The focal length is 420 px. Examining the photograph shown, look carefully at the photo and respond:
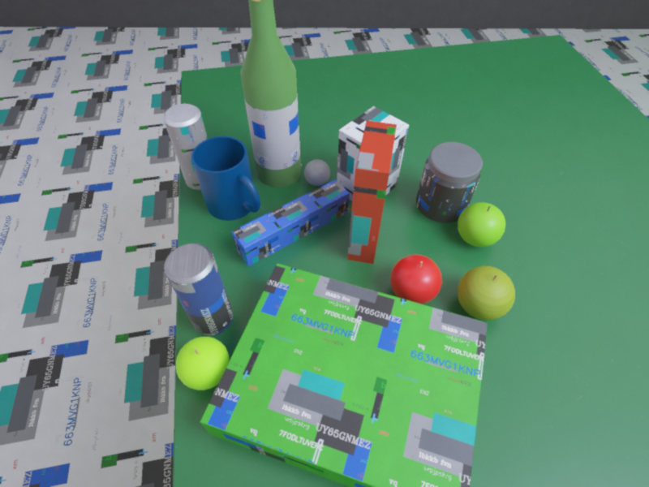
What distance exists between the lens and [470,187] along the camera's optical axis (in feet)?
1.975

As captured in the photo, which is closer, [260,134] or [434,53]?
[260,134]

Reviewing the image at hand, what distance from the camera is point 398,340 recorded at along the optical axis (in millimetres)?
489

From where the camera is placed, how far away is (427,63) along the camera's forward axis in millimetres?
945

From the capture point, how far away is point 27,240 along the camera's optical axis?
5.503ft

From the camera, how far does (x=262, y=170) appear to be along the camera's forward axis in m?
0.690

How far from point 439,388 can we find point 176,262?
1.025 feet

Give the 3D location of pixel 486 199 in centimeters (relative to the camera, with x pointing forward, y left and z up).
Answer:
(69.7, -26.6, 7.3)

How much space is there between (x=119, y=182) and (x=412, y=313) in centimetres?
173.6

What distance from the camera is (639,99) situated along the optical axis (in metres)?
2.279

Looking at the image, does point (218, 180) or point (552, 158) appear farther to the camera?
point (552, 158)

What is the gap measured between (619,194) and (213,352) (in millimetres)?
686

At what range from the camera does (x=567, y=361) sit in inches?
20.89

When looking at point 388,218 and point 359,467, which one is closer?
point 359,467

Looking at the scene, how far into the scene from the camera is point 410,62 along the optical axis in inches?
37.27

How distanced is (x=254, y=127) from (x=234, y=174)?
0.081 meters

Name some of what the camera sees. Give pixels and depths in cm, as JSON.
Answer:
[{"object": "box", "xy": [290, 221], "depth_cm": 60.6}, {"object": "jar", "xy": [449, 181], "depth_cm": 59.5}]

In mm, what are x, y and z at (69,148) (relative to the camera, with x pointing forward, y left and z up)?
(2008, 1206, 447)
